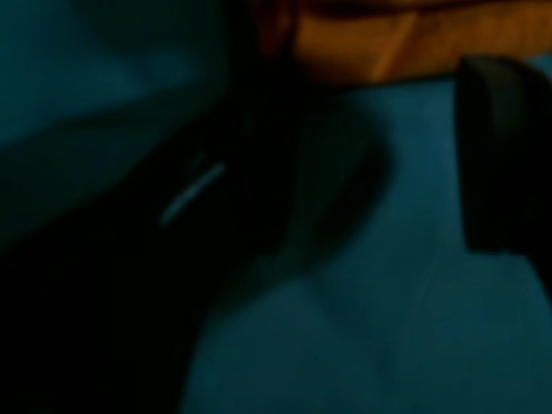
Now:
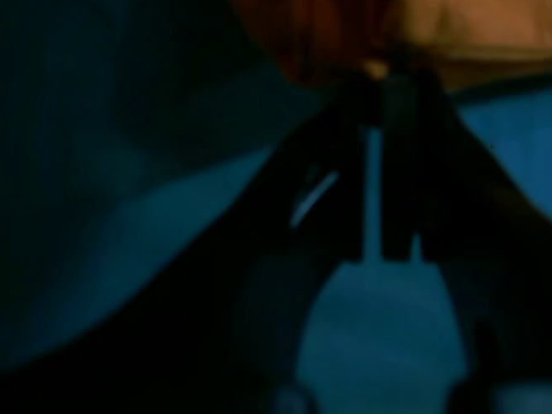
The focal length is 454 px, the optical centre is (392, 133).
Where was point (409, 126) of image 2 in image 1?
moved
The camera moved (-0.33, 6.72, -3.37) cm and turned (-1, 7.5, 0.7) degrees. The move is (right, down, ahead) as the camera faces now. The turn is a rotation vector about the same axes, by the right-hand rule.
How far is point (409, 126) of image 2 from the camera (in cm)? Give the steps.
Match in image 1: it moved, so can't triangulate
Estimated depth ≈ 9.6 cm
